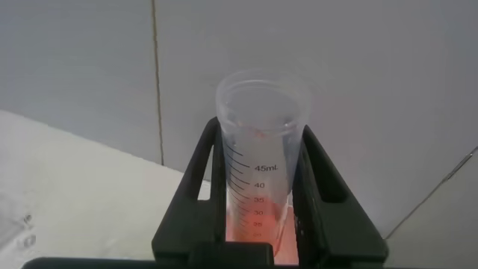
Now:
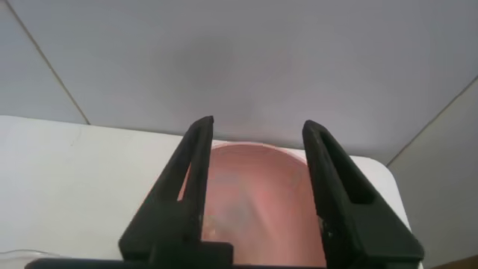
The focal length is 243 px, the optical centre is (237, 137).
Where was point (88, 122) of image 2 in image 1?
[162, 163]
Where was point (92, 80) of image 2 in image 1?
[182, 139]
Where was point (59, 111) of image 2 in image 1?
[148, 152]
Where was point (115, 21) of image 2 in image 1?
[214, 113]
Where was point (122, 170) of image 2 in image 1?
hidden
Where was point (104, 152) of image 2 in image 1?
[170, 187]
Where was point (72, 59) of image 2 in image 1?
[177, 125]
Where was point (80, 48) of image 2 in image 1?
[186, 121]
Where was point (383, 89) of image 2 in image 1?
[370, 188]
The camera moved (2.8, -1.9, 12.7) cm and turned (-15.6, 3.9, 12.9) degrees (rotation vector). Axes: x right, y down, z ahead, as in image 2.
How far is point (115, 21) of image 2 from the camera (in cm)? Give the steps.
Match in image 1: (214, 113)
Lens distortion: small
With the camera's turn undone = (214, 113) rotated by (15.6, -3.9, -12.9) degrees = (182, 51)
Shift in x = 182 - 115 = 67 px
Pixels from centre = 182 - 237 = -55 px
Depth = (focal length * move right - pixels from centre * move ahead) / shift = (243 * 2.8 - (-55) * 12.7) / 67 = (680.4 - (-698.5)) / 67 = 1378.9 / 67 = 20.6 cm
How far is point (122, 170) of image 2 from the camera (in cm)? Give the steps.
Match in image 1: hidden, so can't triangulate
Estimated depth ~ 28.0 cm
